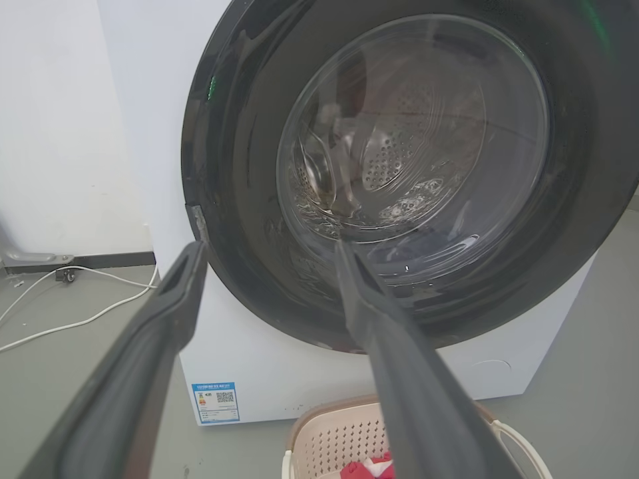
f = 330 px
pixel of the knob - Knob not found.
